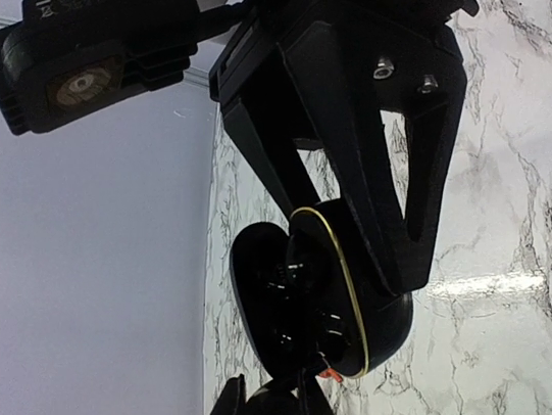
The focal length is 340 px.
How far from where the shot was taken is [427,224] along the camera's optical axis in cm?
9.6

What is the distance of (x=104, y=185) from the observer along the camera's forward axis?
65.5 cm

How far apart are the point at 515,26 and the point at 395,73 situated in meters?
0.271

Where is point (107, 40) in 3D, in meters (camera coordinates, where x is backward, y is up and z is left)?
(-0.062, 0.036, 0.036)

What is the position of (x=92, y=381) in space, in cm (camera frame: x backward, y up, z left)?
(-55.6, -34.4, 36.2)

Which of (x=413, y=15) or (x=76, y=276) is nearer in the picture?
(x=413, y=15)

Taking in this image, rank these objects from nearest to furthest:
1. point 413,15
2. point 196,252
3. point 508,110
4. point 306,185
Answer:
point 413,15
point 306,185
point 508,110
point 196,252

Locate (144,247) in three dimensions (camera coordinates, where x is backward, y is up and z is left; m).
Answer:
(-0.680, -0.084, 0.274)

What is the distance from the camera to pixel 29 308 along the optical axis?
522mm

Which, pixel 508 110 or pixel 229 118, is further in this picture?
pixel 508 110

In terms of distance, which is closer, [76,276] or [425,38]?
[425,38]

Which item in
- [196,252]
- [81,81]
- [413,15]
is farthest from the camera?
[196,252]

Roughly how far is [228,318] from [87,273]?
0.966ft

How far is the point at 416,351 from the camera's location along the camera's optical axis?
11.27 inches

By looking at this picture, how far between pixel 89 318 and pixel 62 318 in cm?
5.5

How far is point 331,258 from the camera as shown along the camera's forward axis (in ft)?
0.299

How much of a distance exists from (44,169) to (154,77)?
2.181 feet

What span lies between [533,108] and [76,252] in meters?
0.733

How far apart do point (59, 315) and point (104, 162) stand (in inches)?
12.93

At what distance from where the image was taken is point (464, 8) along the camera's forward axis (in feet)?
0.302

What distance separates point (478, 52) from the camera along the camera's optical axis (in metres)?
0.270

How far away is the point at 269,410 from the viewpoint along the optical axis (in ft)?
0.264

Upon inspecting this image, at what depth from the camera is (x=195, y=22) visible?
3.00 inches
